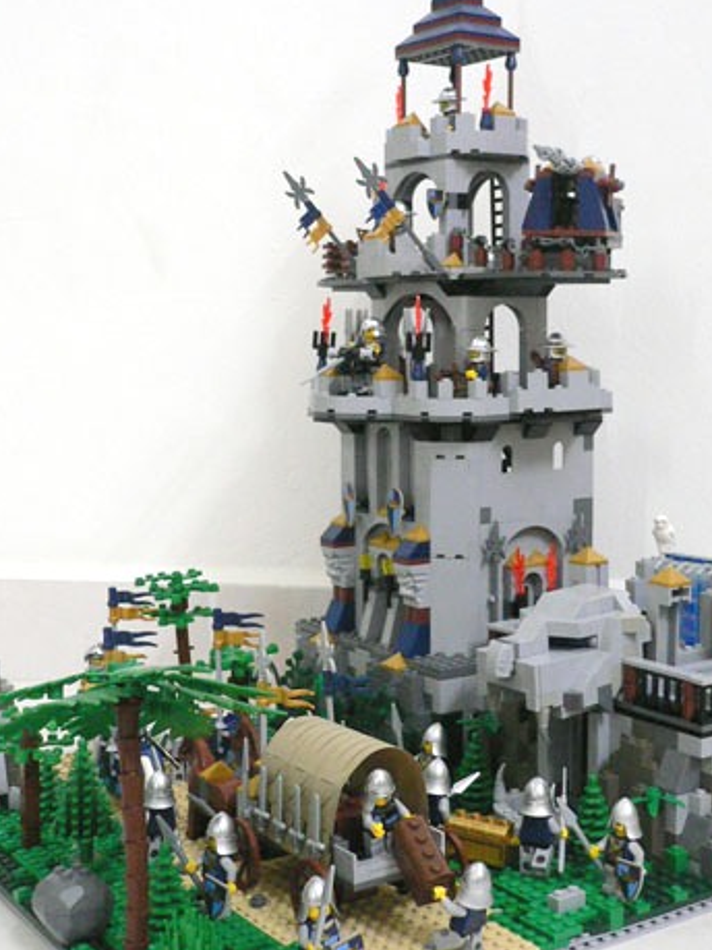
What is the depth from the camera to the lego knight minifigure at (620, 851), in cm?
62.0
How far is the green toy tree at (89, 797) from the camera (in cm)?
67.2
